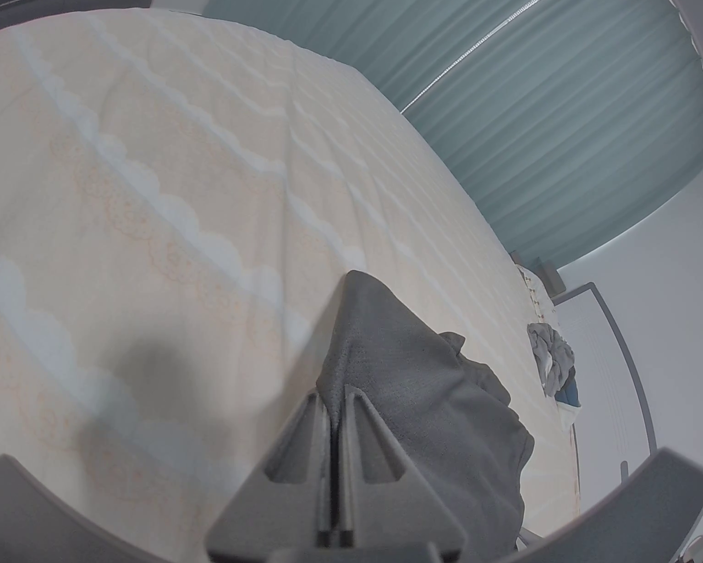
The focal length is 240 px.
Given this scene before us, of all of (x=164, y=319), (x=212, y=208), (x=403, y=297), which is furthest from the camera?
(x=403, y=297)

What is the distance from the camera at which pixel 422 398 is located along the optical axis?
140mm

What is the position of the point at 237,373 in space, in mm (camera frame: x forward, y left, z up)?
(86, 45, -37)

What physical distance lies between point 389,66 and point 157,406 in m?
1.672

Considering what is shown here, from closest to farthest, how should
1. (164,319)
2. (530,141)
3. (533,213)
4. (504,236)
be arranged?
(164,319), (530,141), (533,213), (504,236)

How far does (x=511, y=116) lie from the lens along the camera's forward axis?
1075mm

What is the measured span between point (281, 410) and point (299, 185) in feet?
0.484

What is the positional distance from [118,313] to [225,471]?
0.069 meters

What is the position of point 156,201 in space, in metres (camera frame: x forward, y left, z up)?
(0.085, 0.090, 0.036)

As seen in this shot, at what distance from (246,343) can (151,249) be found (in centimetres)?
5.7

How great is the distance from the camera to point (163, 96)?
0.343ft

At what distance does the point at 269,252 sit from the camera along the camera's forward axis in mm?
121

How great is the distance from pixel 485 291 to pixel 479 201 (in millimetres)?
1353

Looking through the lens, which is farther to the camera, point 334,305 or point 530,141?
point 530,141

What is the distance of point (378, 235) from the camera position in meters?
0.221

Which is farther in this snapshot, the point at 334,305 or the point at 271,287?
the point at 334,305

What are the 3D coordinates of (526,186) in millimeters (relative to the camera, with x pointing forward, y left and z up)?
(1329, -1188, 614)

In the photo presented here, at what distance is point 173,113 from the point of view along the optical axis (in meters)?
0.107

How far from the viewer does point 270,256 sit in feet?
0.395

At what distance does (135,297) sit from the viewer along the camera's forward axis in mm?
67

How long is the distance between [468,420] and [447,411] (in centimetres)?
3.7

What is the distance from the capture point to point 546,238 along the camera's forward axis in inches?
59.83
